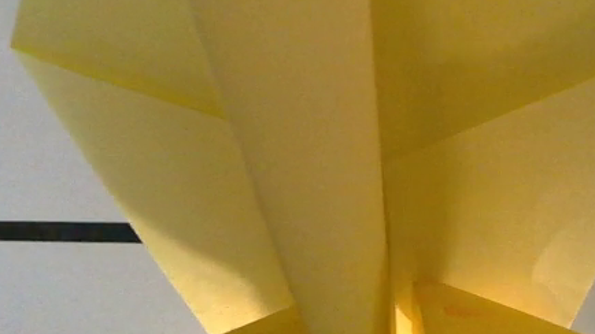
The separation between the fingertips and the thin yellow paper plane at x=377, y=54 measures 0.045 metres.
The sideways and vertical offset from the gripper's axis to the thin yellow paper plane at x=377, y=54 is 0.002 metres to the left and 0.043 metres up.
